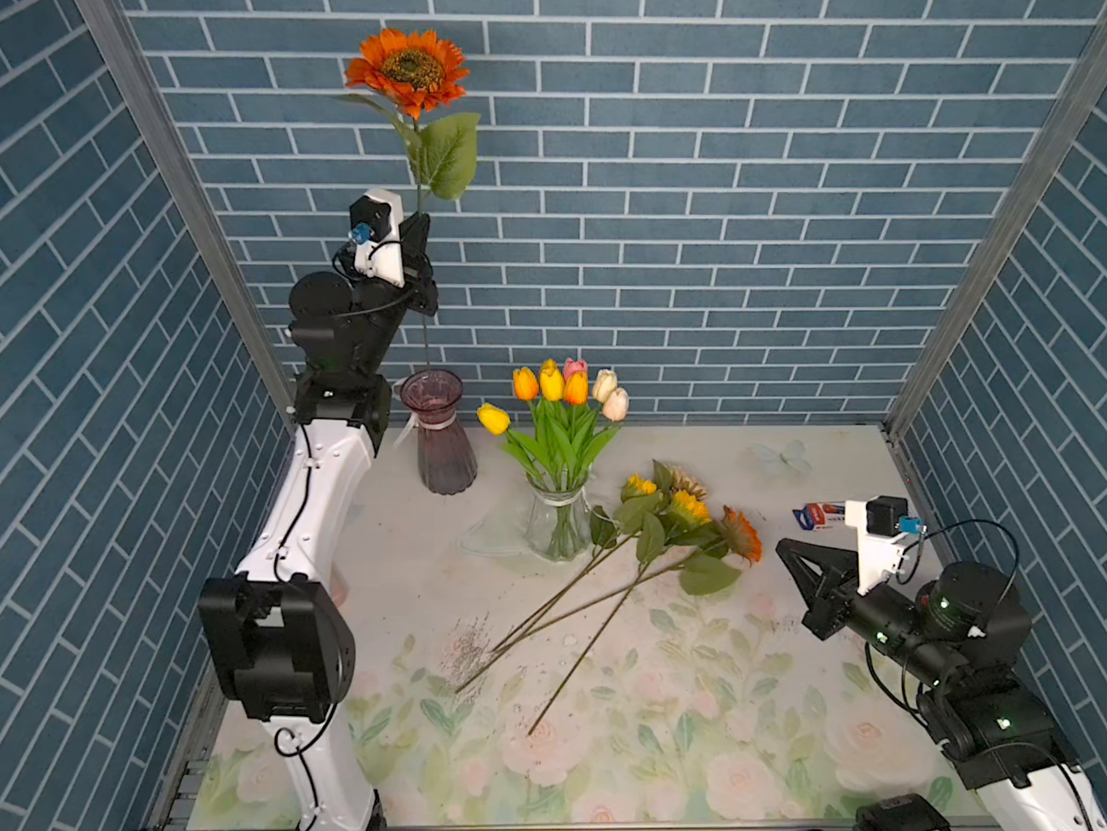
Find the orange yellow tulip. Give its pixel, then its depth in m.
(552, 379), 0.859 m
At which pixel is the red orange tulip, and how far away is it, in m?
(574, 385), 0.844 m
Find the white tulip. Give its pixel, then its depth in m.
(604, 383), 0.867 m
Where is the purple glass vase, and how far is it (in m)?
(448, 469), 1.084 m
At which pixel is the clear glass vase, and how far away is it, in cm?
(559, 528), 101.6 cm
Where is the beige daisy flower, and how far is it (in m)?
(680, 480), 1.067 m
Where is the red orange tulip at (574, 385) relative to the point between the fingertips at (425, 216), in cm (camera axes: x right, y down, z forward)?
17.0, 17.4, 12.9
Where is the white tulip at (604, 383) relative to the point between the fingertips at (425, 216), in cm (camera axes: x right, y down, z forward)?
21.1, 16.8, 15.2
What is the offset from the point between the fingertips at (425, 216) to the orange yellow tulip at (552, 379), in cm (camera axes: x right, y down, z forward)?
14.0, 16.3, 14.4
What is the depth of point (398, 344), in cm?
112.0
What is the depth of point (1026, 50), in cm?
78.6
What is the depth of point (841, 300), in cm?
106.2
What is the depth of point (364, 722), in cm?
86.9
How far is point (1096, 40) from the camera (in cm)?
76.7
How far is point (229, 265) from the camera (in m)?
0.980
